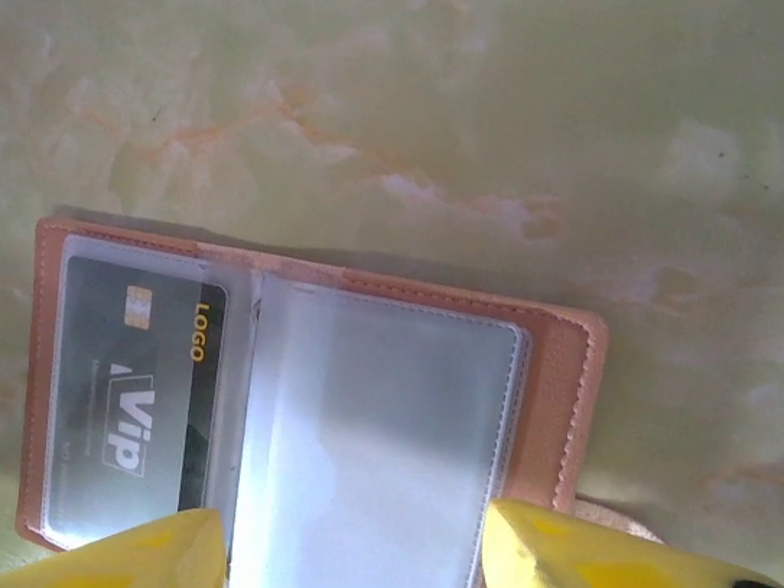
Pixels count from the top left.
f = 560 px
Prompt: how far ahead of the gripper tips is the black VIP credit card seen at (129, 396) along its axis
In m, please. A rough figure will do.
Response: 0.07 meters

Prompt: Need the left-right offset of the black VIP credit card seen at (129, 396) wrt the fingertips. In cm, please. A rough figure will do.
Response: 6 centimeters to the left

